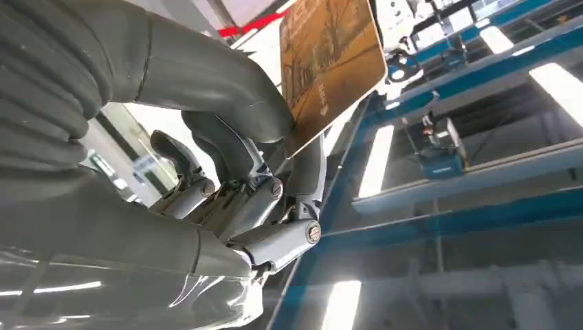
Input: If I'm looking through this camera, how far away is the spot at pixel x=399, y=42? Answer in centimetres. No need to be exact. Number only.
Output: 185
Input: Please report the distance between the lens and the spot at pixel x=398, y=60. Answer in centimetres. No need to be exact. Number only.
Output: 196
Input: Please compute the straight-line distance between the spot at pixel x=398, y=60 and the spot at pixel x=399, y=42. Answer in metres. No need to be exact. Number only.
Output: 0.13
